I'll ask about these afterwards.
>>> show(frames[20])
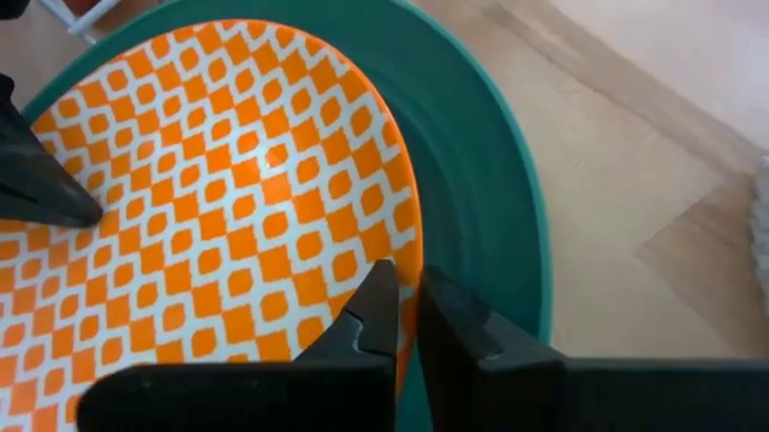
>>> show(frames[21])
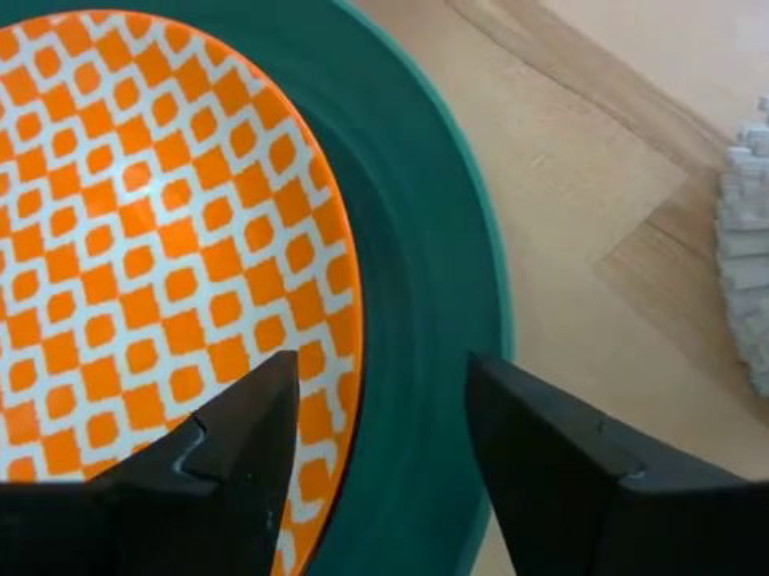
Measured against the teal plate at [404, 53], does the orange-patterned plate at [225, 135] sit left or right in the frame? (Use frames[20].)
left
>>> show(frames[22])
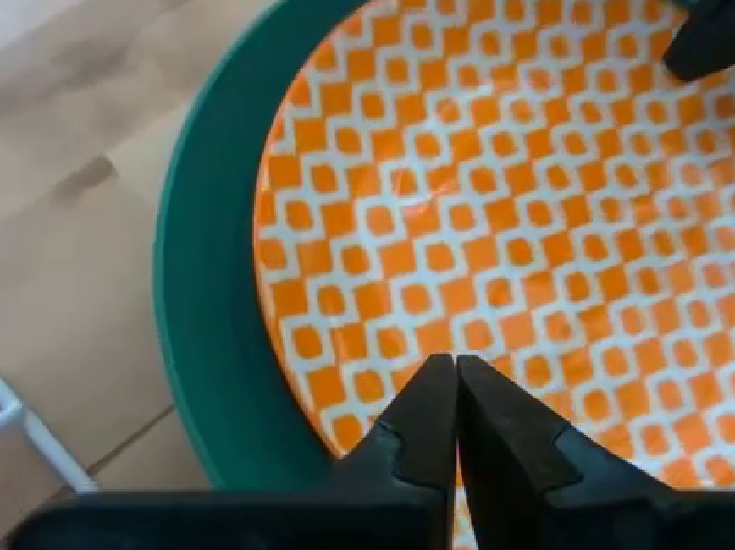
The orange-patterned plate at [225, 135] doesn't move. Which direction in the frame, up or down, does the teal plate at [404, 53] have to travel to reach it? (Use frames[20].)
down
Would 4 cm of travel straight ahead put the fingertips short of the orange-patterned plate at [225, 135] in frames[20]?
yes
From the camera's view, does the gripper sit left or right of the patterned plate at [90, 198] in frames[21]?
right
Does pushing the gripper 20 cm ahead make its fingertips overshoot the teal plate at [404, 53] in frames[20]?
yes
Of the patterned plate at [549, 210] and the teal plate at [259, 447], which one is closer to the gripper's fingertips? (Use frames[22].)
teal plate
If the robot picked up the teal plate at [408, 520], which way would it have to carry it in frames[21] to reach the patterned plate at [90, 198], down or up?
up
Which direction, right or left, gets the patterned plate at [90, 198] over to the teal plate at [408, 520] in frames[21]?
right
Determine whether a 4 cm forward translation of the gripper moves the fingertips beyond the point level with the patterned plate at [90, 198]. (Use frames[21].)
no
